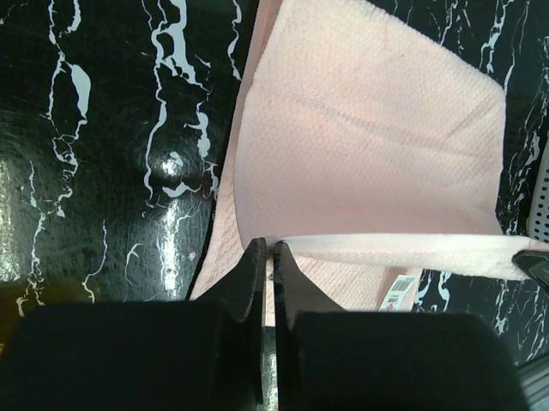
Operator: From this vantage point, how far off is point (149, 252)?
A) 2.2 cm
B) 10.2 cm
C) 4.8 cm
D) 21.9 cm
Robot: D) 21.9 cm
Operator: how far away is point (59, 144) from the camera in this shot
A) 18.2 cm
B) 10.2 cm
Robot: A) 18.2 cm
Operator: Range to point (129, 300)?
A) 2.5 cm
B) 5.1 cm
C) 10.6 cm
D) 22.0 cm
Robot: D) 22.0 cm
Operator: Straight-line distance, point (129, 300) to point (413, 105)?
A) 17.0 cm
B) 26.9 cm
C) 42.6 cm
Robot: B) 26.9 cm
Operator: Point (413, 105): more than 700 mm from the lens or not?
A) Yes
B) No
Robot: B) No
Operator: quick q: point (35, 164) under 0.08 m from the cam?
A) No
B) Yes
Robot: A) No
